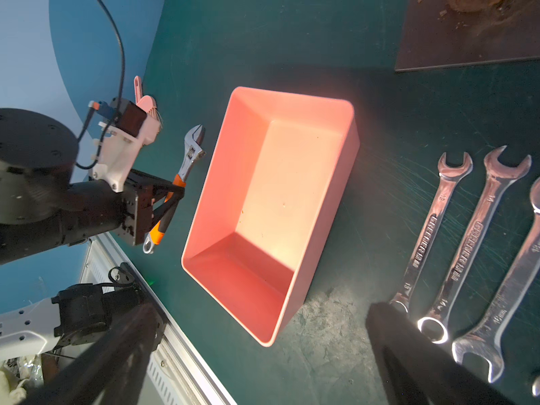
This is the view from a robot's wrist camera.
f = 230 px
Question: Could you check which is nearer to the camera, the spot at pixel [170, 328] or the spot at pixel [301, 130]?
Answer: spot at pixel [301, 130]

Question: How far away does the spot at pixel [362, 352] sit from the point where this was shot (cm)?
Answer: 25.6

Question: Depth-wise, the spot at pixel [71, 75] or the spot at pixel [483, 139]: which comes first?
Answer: spot at pixel [483, 139]

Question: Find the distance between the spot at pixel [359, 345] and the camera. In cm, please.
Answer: 25.8

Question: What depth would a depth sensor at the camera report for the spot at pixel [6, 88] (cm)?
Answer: 43.0

